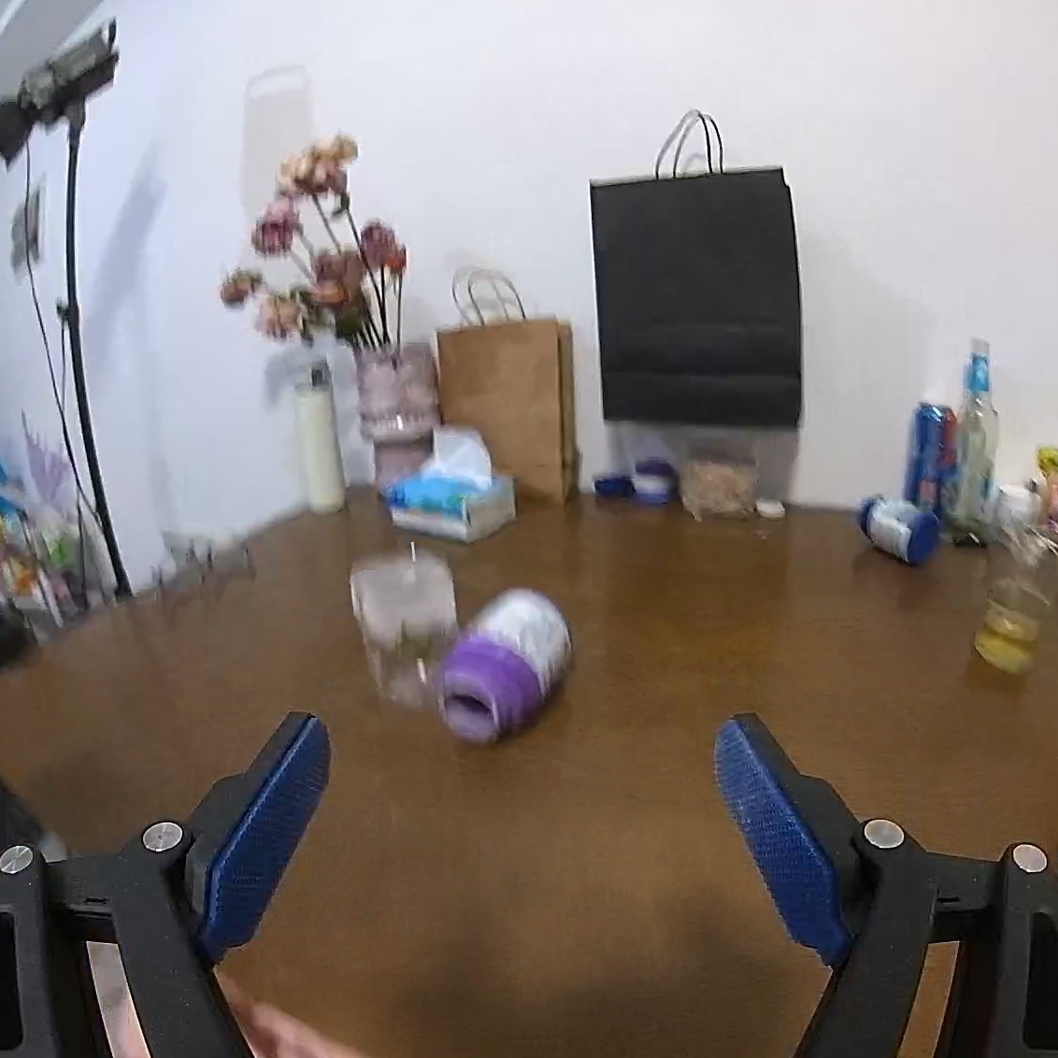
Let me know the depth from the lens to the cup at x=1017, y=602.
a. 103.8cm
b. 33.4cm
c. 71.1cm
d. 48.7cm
b.
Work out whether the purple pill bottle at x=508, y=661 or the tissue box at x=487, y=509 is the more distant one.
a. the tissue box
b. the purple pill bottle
a.
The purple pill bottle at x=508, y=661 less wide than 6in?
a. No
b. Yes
b.
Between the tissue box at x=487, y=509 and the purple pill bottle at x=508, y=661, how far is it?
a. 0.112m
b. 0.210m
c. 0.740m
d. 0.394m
d.
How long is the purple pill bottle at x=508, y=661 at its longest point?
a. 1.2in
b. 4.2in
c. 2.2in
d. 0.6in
b.
